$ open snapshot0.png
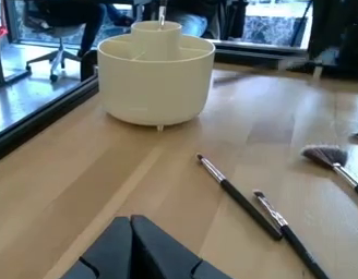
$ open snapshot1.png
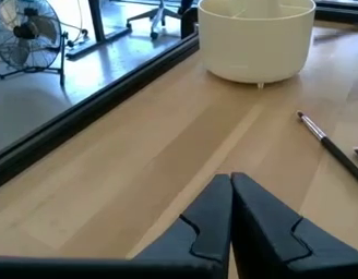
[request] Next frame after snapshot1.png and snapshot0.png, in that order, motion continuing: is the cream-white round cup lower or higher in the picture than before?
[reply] lower
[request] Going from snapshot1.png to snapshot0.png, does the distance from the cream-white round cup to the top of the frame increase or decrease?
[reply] increase
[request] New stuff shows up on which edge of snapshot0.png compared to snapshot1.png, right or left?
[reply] right
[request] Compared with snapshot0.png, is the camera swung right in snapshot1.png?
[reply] no
